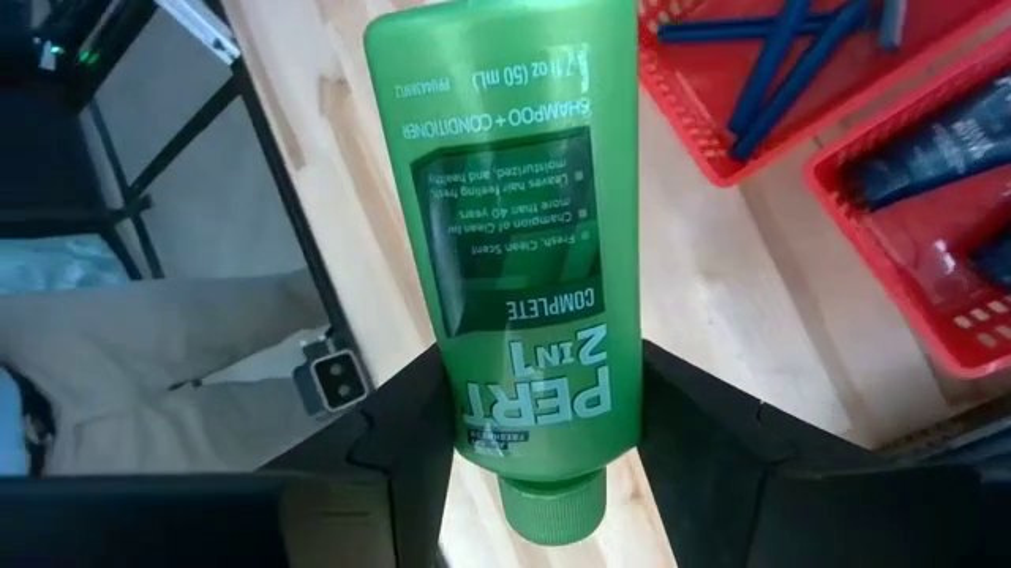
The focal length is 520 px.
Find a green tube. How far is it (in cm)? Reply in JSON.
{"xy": [514, 237], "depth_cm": 7.5}
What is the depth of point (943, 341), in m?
0.22
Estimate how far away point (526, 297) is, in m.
0.08
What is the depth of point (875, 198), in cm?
24.3
